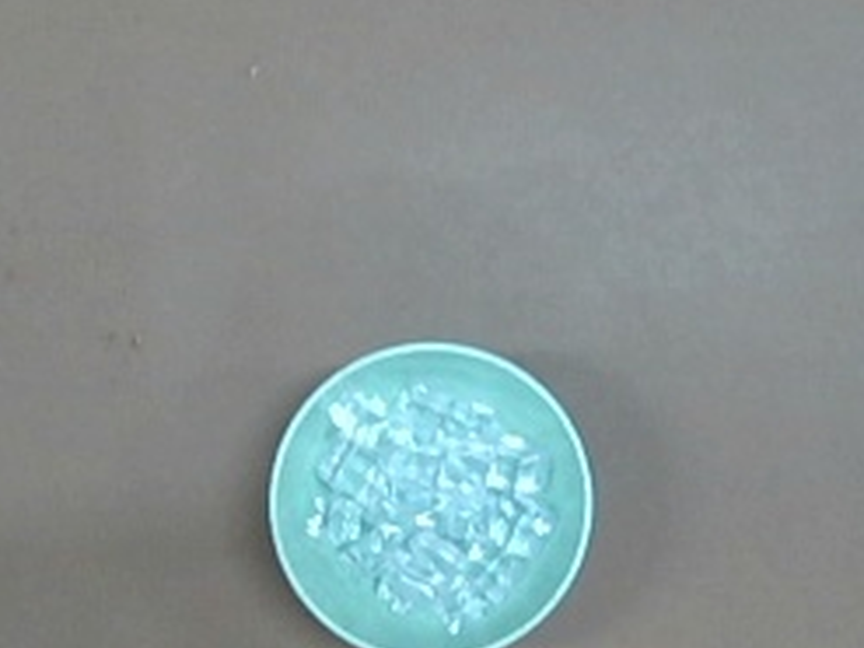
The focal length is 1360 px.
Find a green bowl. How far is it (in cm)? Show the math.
Position in the image: (411, 639)
Edges: (271, 504), (592, 504)
Span in pixels = 592 - 271 = 321 px
True span ≈ 13.6 cm
Depth = focal length · true span / span in pixels = 1360 · 13.6 / 321 = 57.6 cm
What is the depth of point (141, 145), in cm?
59.8
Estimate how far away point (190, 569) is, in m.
0.617
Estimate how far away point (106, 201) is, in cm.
60.0
